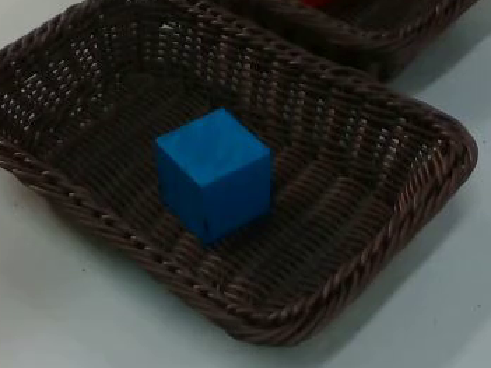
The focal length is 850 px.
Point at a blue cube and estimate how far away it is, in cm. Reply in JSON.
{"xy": [213, 167], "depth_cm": 47.6}
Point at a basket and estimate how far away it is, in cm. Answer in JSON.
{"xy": [67, 107], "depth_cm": 58.7}
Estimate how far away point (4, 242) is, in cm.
53.1
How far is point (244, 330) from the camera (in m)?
0.409
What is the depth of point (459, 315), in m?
0.479
